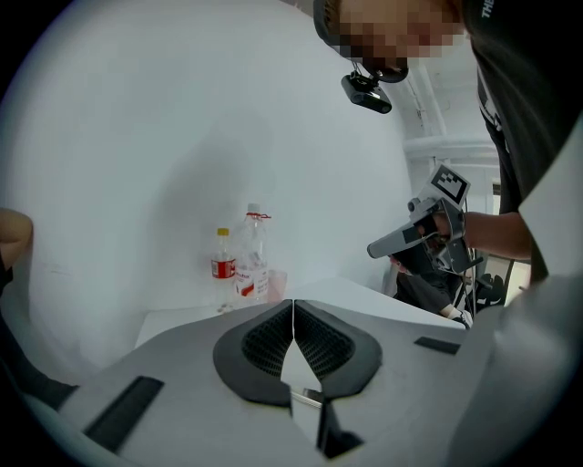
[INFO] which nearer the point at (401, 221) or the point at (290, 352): The point at (290, 352).
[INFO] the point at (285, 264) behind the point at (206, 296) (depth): 5.6 inches.
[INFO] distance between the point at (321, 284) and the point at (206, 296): 18.2 inches.
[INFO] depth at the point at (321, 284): 23.6 inches.
